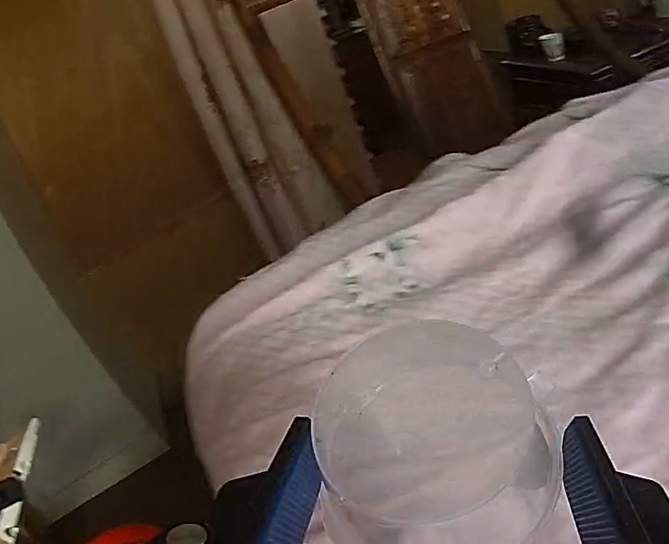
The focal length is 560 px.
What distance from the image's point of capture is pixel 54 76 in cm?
138.0

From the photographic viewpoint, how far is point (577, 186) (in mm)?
357

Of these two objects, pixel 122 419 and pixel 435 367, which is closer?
pixel 435 367

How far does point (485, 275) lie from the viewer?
31.8cm

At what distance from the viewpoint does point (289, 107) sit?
2.478 feet

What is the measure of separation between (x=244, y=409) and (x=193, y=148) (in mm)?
1453

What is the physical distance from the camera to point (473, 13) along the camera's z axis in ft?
6.348

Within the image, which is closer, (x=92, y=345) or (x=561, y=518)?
(x=561, y=518)

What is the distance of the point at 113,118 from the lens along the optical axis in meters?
1.496

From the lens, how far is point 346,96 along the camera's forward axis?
5.733ft

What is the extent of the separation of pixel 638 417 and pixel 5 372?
1.428 m

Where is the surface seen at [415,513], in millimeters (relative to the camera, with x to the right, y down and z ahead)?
(16, 51, 111)

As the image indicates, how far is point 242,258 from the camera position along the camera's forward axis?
1806mm

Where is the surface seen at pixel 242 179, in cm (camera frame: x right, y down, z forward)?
(-28.6, -27.8, 168.9)

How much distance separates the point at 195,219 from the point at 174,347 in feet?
1.416

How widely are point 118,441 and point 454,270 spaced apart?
1.373 meters

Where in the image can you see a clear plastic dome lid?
(441, 451)

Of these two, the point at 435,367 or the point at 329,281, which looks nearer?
the point at 435,367
